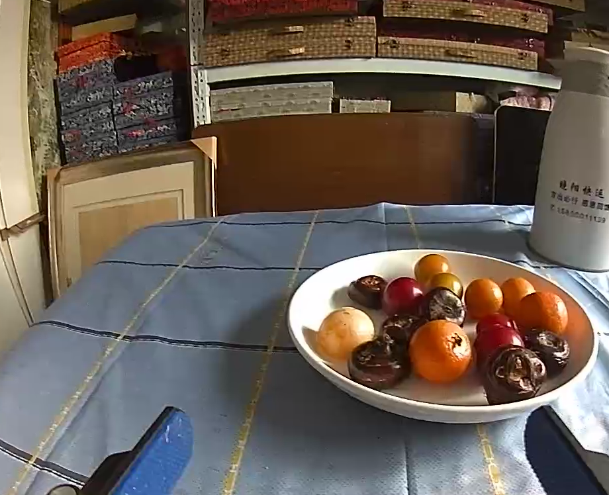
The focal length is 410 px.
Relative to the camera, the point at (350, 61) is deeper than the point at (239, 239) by 22.1 inches.
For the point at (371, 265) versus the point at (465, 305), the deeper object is the point at (371, 265).
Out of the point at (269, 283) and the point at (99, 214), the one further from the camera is the point at (99, 214).
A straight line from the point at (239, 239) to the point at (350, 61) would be 32.6 inches long.
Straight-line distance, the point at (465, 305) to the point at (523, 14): 46.9 inches.
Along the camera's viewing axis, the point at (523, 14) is 40.1 inches out.
